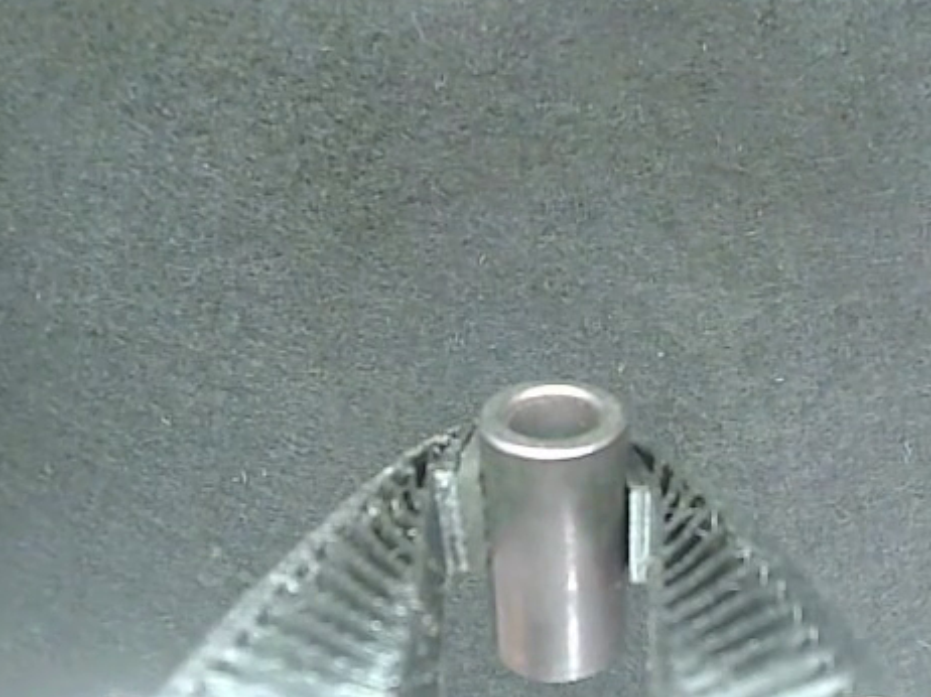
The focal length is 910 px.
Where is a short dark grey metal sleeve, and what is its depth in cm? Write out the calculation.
Position in the image: (547, 532)
Edges: (486, 533), (627, 533)
Apparent size = 627 - 486 = 141 px
Real size ≈ 1.9 cm
Depth = focal length × real size / apparent size = 910 × 1.9 / 141 = 12.3 cm
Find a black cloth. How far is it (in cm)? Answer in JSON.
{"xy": [815, 152], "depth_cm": 18.5}
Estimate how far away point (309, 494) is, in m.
0.21
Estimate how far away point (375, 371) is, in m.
0.20
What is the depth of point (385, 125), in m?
0.19
